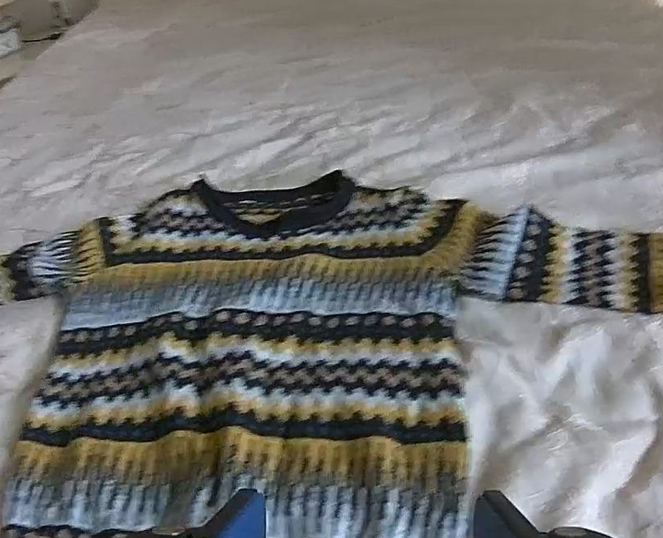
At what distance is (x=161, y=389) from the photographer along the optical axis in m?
0.470

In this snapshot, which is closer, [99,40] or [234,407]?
[234,407]

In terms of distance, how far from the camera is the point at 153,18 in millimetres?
1413

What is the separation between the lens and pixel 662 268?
0.531m

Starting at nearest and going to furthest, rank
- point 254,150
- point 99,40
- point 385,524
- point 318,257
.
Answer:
point 385,524
point 318,257
point 254,150
point 99,40

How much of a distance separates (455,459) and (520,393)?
0.288 ft

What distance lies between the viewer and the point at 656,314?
49.7cm

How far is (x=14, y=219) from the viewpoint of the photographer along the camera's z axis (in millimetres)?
729

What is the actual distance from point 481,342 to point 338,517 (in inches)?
7.96

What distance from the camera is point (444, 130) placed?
820 mm

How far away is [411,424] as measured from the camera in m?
0.431

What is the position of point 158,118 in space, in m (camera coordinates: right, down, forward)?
(-0.277, -0.247, 0.929)

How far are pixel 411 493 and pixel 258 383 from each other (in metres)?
0.153

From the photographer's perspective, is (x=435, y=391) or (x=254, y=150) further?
(x=254, y=150)

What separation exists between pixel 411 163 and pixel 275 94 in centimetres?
33.3

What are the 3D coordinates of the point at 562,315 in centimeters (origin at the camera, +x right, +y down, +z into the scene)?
(20.7, 3.8, 51.7)

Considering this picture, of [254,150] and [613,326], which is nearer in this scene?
[613,326]

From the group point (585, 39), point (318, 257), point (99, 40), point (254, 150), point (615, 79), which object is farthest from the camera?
point (99, 40)

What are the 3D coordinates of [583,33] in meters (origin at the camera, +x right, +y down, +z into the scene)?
(0.517, -0.520, 1.145)

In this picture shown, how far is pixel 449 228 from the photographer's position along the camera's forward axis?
2.012ft

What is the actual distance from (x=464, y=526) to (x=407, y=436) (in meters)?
0.082

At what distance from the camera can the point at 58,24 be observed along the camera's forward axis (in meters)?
1.819

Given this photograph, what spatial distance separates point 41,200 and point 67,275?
0.230 metres
